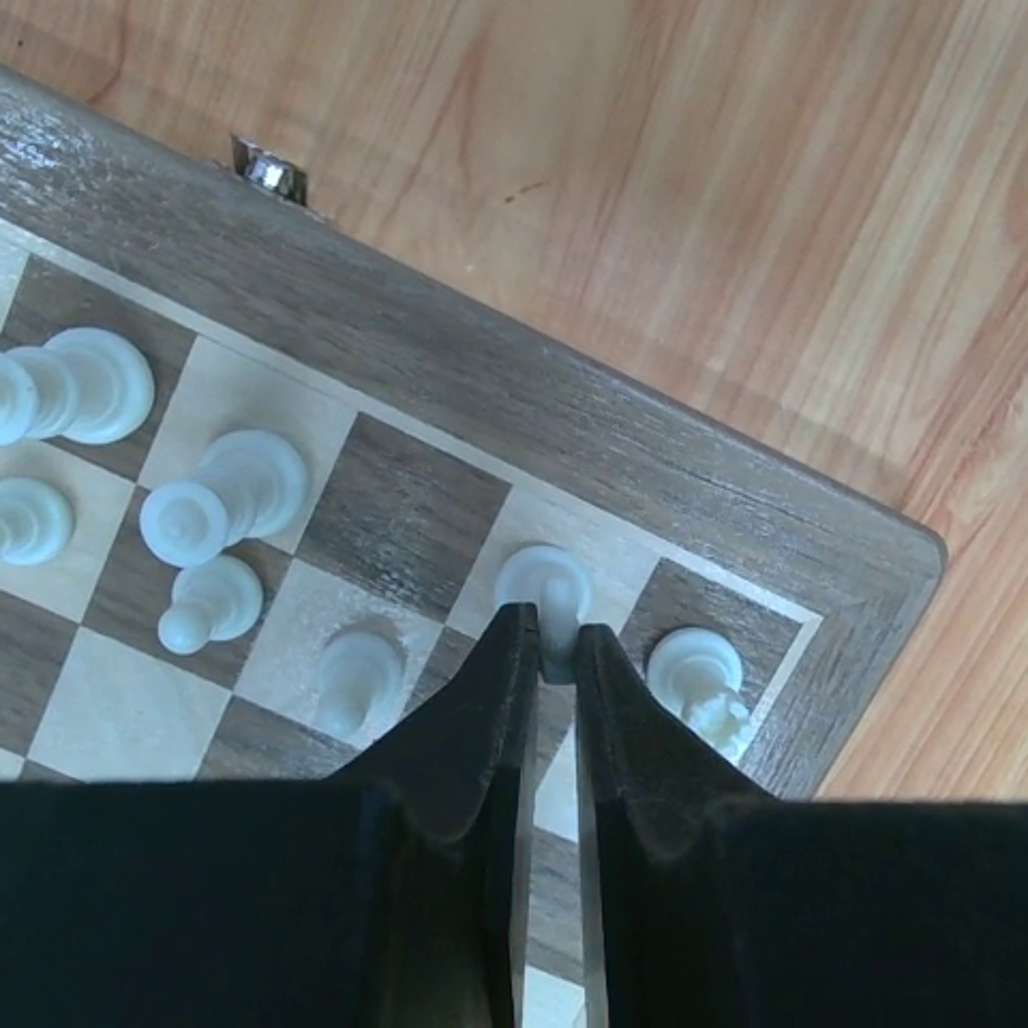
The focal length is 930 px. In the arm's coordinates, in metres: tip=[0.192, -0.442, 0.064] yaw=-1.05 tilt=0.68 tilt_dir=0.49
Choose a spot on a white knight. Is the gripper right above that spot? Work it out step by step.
White knight: at (692, 675)
Going straight down, the gripper lands at: (556, 601)
Error right in the image ≈ 0.026 m
Error up in the image ≈ -0.014 m
Image right, in the arm's axes = (cos(yaw), sin(yaw)) = (cos(-1.05), sin(-1.05)) = (0.498, -0.867)
Image up, in the arm's axes = (-sin(yaw), cos(yaw)) = (0.867, 0.498)
Move = error right × image right + error up × image up = 0.026 × (0.498, -0.867) + (-0.014) × (0.867, 0.498) = (0.001, -0.030) m
New position = tip + move = (0.192, -0.442) + (0.001, -0.030) = (0.193, -0.472) m
Length of the move = √(0.001² + (-0.030)²) = 0.030 m
Lined up (within 0.02 m)? 0.030 ≥ 0.02, so no
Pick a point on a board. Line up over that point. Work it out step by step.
Board: at (369, 322)
Going straight down, the gripper lands at: (556, 601)
Error right in the image ≈ -0.034 m
Error up in the image ≈ 0.049 m
Image right, in the arm's axes = (cos(yaw), sin(yaw)) = (cos(-1.05), sin(-1.05)) = (0.498, -0.867)
Image up, in the arm's axes = (-sin(yaw), cos(yaw)) = (0.867, 0.498)
Move = error right × image right + error up × image up = -0.034 × (0.498, -0.867) + 0.049 × (0.867, 0.498) = (0.026, 0.054) m
New position = tip + move = (0.192, -0.442) + (0.026, 0.054) = (0.218, -0.388) m
Length of the move = √(0.026² + 0.054²) = 0.060 m
Lined up to begin with (within 0.02 m)? 0.060 ≥ 0.02, so no
